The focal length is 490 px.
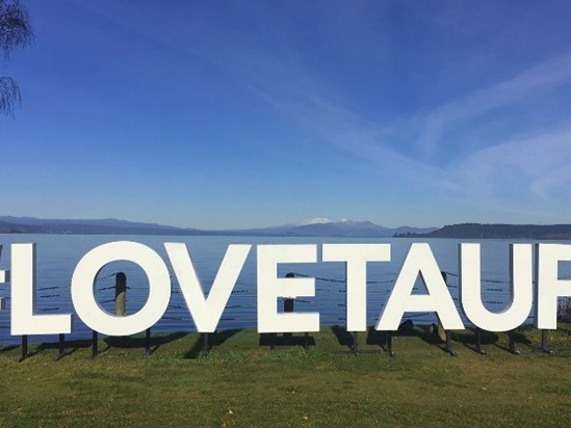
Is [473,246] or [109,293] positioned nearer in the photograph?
[473,246]

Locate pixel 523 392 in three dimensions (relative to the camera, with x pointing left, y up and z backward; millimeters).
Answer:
(-4597, -3444, -9193)

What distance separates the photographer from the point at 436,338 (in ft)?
45.3

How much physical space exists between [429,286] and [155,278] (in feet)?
22.1

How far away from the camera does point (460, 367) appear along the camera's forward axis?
10.9 m

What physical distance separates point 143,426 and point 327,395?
10.7 ft

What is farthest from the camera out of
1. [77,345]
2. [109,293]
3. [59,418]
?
[109,293]

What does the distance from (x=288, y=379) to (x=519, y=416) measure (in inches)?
172

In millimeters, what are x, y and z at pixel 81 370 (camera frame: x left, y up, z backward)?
(4433, -3417, -10956)

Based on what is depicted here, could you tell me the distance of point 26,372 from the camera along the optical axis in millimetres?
10961

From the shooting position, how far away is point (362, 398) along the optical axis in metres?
8.89

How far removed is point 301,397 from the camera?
29.3ft

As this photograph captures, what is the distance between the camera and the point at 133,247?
12.3m

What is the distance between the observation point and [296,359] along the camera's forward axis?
450 inches

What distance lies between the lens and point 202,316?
39.0 feet

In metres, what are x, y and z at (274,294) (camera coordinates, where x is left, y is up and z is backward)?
(0.27, -1.98, -12.03)

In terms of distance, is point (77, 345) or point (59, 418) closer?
point (59, 418)

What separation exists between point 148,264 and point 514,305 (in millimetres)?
9155

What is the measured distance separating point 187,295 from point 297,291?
105 inches

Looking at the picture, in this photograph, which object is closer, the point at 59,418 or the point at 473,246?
the point at 59,418

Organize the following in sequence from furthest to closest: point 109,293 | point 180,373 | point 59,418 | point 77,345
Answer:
point 109,293 → point 77,345 → point 180,373 → point 59,418

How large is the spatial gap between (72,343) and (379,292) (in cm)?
2450

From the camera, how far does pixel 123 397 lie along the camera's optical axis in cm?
918
